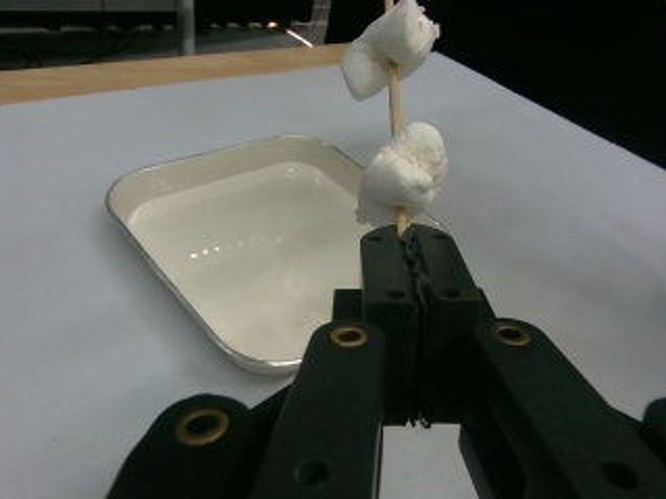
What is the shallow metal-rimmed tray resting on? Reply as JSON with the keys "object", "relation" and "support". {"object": "tray", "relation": "on", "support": "table"}
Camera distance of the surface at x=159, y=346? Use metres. Depth: 0.198m.
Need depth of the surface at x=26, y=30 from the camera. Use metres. Its depth is about 1.741m.
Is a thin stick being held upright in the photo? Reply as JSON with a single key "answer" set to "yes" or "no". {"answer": "yes"}
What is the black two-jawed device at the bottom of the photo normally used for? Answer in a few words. Gripping and holding objects
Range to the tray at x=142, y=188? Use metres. Maybe 0.256m.
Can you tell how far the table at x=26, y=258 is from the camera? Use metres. Roughly 0.221m from the viewpoint.
